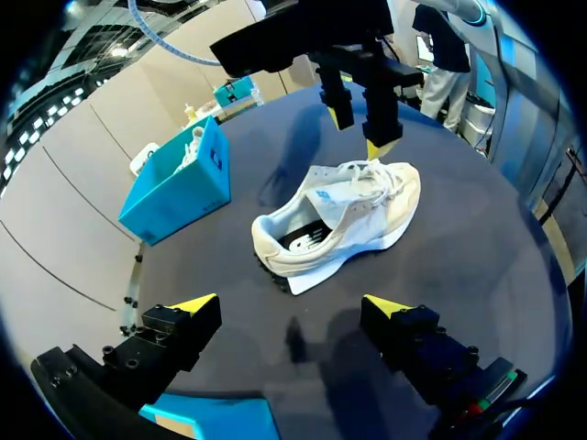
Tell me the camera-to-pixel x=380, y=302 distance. 86 millimeters
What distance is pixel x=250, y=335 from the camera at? 255 millimeters
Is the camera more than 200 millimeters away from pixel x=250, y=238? yes
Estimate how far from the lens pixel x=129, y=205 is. 418 millimeters
